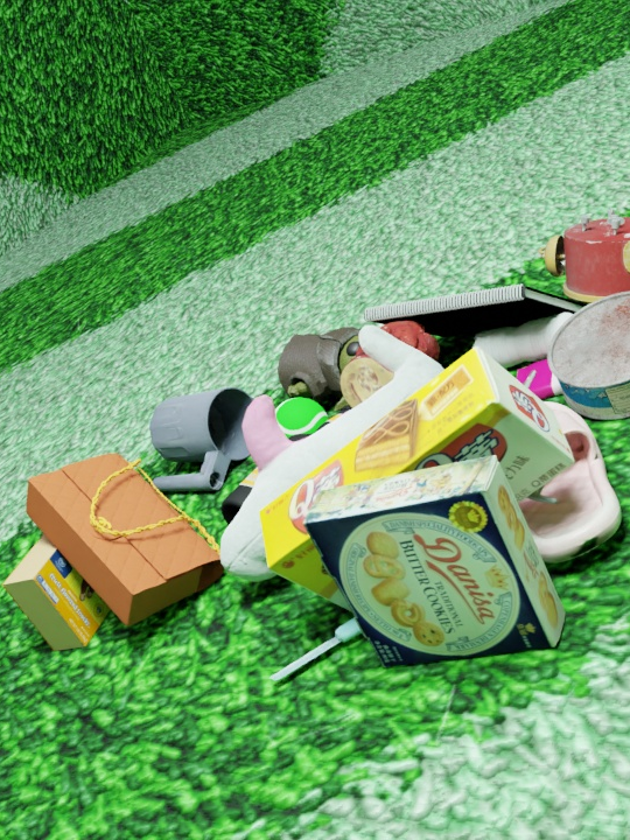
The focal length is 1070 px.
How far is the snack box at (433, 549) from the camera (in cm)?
76.8
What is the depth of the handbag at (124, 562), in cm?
101.8
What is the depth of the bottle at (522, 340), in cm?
112.1
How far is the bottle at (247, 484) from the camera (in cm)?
108.5
